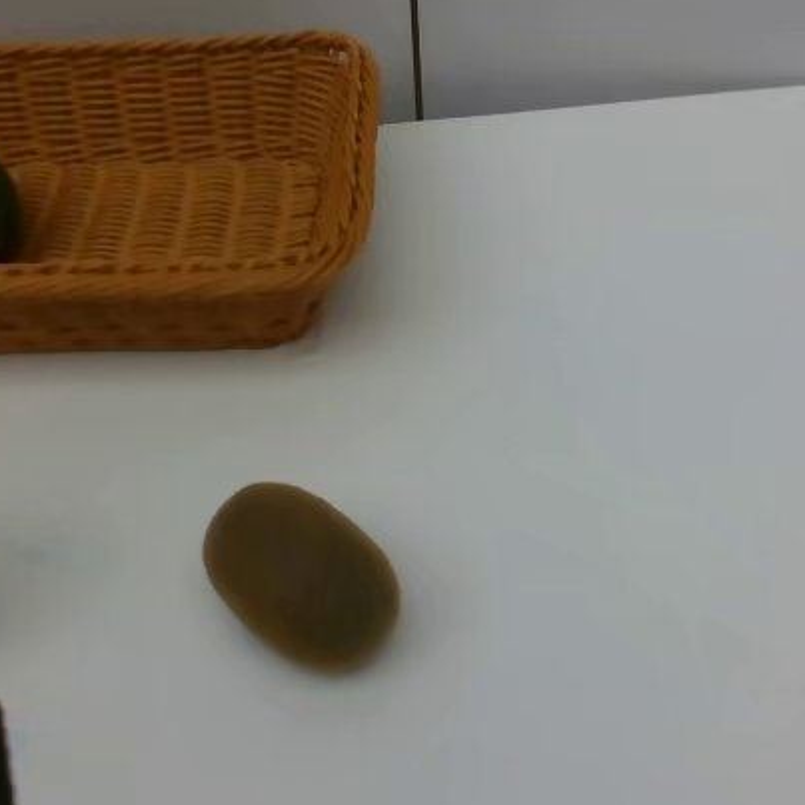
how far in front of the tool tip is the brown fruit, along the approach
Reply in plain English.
About 11.0 inches along the axis.
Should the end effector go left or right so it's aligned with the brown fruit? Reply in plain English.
Left, as far as I can tell.
